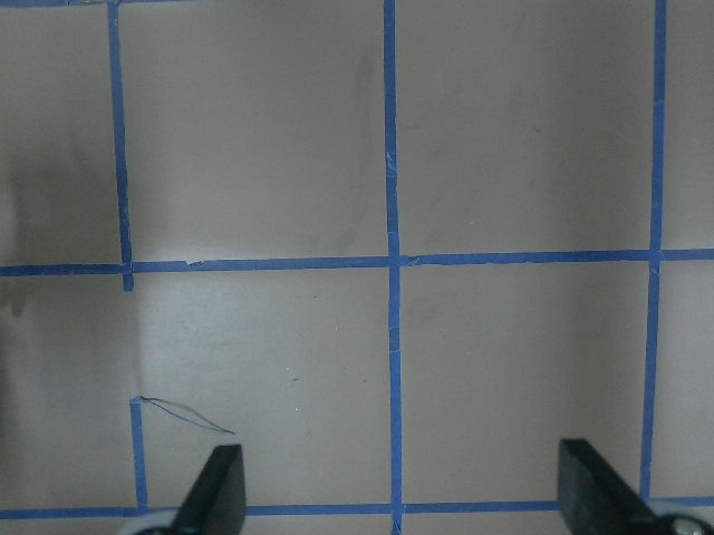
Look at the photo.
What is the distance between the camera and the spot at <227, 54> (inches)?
18.1 in
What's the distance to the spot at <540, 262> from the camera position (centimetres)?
47.5 cm
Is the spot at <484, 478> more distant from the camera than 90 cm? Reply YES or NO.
NO
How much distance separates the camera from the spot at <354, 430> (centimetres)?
49.3 cm
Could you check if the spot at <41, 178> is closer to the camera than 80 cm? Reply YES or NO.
YES
